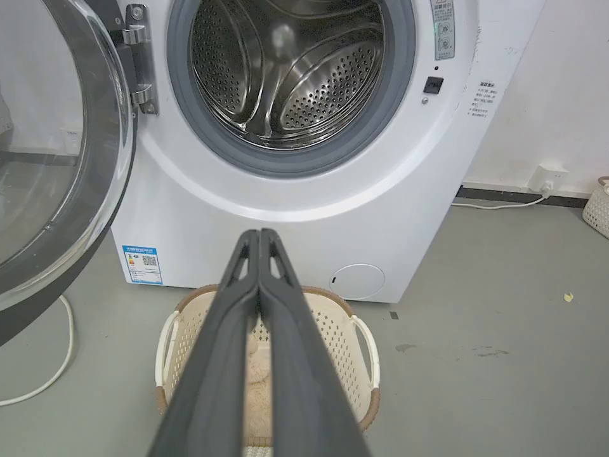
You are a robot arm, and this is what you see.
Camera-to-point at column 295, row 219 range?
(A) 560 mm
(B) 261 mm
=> A
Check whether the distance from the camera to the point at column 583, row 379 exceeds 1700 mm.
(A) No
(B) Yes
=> A
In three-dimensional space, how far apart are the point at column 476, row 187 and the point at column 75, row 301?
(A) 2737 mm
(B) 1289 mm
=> B
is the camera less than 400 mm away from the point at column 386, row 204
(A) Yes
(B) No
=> B
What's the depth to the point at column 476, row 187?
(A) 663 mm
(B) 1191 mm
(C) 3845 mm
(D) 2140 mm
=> B
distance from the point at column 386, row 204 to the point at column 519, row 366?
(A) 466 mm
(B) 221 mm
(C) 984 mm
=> A
